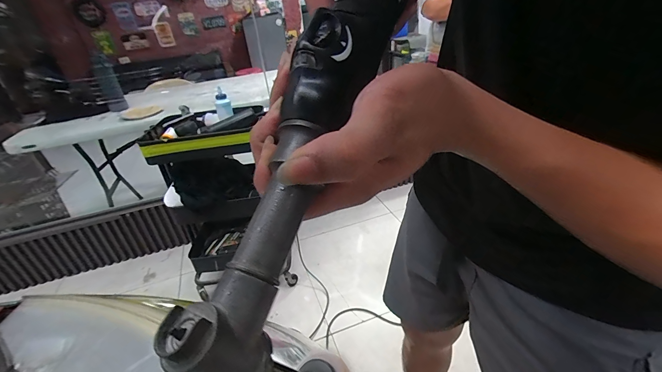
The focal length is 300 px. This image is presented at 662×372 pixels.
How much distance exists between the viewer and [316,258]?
5.072 ft

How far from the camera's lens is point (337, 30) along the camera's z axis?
165 mm

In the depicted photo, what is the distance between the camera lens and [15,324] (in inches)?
14.64

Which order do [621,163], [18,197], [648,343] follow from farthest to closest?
[18,197] > [648,343] > [621,163]

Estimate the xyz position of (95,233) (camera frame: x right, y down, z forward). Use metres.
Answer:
(-1.236, 0.249, 1.597)

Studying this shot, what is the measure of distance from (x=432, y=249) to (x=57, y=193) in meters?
2.193

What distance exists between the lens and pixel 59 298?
0.390 metres

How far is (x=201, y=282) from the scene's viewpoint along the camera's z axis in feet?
4.532

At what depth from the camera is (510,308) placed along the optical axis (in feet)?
1.303

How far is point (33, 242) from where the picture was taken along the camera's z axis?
5.038 feet

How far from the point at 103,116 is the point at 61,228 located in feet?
1.988

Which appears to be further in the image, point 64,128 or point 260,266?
point 64,128

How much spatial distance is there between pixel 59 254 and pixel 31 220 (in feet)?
1.220

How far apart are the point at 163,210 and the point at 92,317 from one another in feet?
4.754

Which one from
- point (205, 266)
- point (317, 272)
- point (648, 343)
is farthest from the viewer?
point (317, 272)

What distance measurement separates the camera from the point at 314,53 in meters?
0.158

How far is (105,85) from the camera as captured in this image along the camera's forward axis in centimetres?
216.3

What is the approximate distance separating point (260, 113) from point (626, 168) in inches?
43.95

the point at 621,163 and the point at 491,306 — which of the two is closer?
the point at 621,163

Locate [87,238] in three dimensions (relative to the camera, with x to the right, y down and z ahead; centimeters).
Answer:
(-127.7, 27.6, 159.5)

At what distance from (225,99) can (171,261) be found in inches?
39.54

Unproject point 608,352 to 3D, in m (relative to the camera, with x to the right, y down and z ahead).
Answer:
(0.292, 0.175, 0.320)

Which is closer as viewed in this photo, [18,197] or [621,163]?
[621,163]
